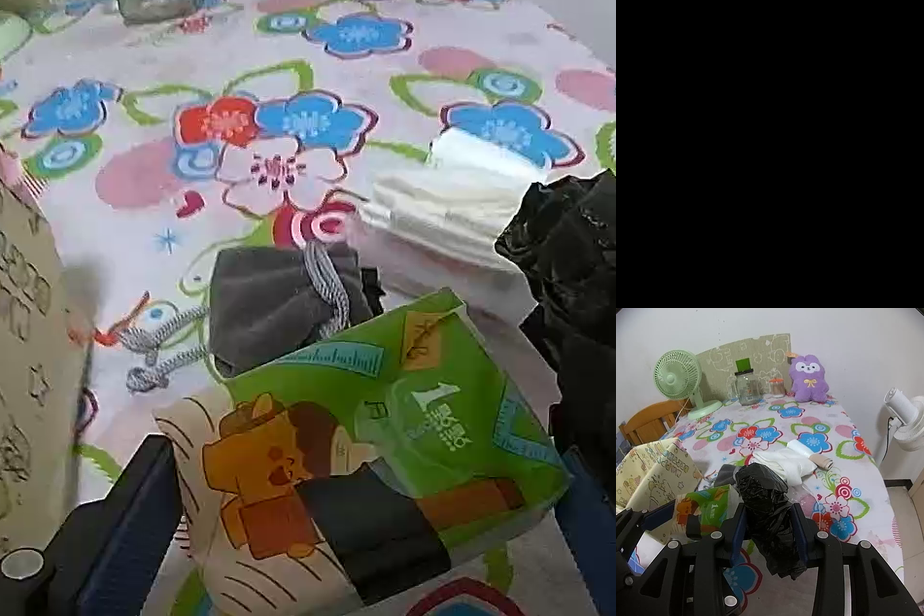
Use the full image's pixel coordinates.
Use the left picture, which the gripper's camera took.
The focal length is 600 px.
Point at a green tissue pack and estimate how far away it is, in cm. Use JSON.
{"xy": [370, 465], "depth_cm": 11.0}
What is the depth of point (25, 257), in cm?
16.4
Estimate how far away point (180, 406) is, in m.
0.112
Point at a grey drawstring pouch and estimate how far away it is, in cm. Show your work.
Pixel: (283, 309)
Endpoints: (207, 322), (357, 258)
Size in pixels = √((357 − 207)² + (322 − 258)²) = 163 px
Actual size ≈ 5.4 cm
Depth = focal length × actual size / size in pixels = 600 × 5.4 / 163 = 19.9 cm
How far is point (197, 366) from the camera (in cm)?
21.5
